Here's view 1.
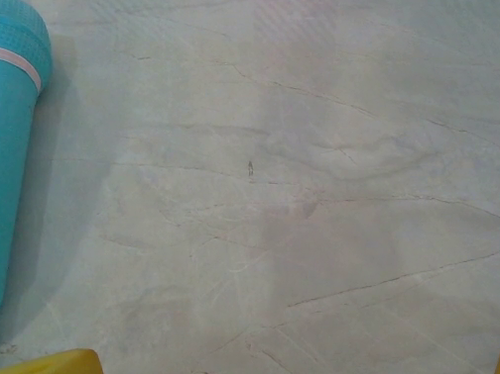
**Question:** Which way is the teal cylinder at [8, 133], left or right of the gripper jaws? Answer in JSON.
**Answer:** {"estimate": "left"}

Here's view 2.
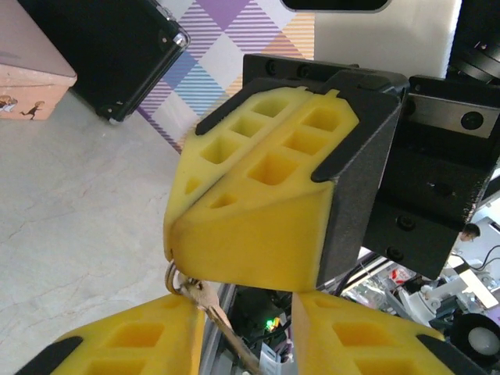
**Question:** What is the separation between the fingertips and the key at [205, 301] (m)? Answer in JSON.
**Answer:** {"estimate_m": 0.014}

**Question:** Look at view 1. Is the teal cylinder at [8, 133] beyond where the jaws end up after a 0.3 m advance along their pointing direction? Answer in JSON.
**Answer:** {"estimate": false}

